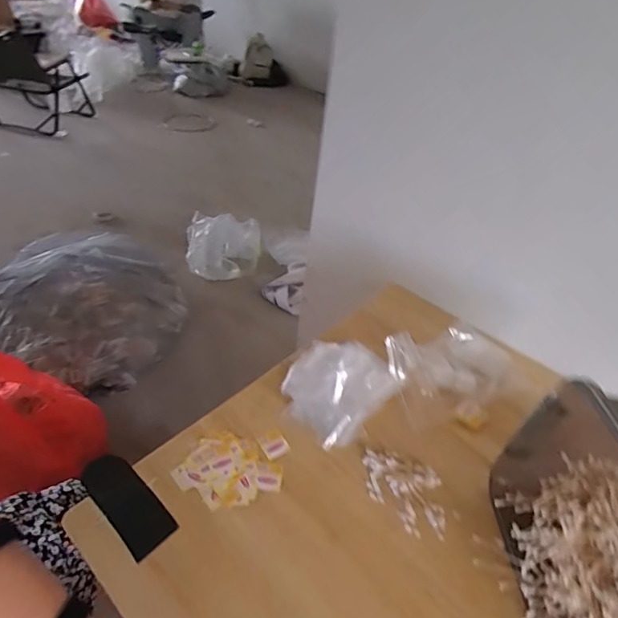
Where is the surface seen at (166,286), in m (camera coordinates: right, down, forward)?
(-0.500, -0.077, 1.628)

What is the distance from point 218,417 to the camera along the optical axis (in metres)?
0.743

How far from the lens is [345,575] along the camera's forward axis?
57.3cm

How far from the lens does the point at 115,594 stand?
0.555 m

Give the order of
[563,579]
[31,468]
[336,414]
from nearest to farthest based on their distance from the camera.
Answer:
[563,579], [336,414], [31,468]

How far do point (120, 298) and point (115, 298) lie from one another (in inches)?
0.62

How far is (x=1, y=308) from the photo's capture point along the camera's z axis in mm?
1466

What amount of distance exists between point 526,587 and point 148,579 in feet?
1.533

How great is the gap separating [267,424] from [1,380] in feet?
2.332

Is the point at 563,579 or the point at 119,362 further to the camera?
the point at 119,362

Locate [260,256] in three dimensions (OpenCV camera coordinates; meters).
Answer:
(-0.219, -0.237, 2.101)

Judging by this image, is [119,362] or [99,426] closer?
[99,426]

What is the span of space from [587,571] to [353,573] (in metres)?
0.278

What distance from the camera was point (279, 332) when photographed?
5.727ft

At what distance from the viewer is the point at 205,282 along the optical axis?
186.3cm

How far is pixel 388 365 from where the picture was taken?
32.59 inches

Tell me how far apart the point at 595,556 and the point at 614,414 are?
18.9cm

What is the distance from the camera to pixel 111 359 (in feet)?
4.553

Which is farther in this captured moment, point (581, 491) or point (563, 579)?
point (581, 491)

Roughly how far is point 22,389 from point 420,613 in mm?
963

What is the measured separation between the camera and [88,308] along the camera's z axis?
1477 mm

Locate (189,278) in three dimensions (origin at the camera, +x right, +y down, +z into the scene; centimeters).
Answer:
(-47.1, -11.9, 183.7)

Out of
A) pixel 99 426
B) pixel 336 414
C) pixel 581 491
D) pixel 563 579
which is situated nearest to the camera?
pixel 563 579
